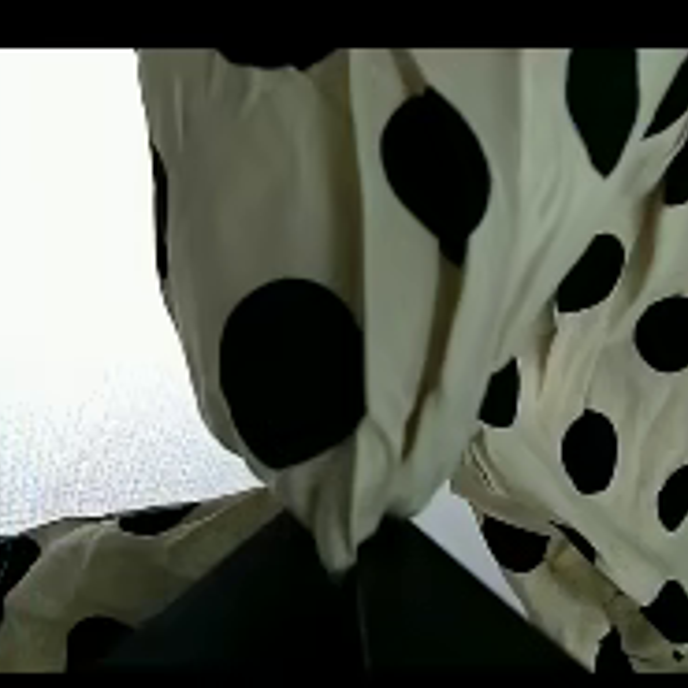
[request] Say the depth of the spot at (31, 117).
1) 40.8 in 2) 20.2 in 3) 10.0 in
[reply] 3
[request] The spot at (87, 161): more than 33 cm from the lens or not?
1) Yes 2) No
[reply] 2
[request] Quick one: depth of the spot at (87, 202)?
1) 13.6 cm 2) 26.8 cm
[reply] 2
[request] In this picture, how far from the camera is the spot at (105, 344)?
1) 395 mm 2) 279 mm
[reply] 2
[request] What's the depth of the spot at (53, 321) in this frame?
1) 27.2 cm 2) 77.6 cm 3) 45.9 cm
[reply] 1
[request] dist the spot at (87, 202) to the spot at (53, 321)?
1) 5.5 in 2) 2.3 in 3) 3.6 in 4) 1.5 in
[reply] 4
